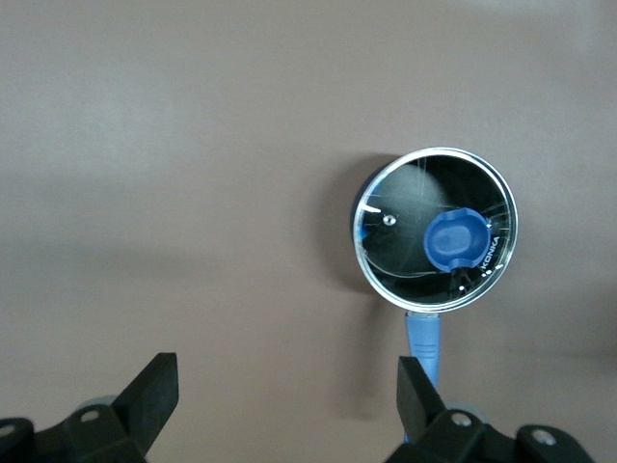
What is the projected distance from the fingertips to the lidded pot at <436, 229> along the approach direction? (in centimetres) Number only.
17.8

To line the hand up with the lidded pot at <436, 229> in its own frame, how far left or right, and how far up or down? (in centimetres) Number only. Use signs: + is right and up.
[+12.2, +5.3]

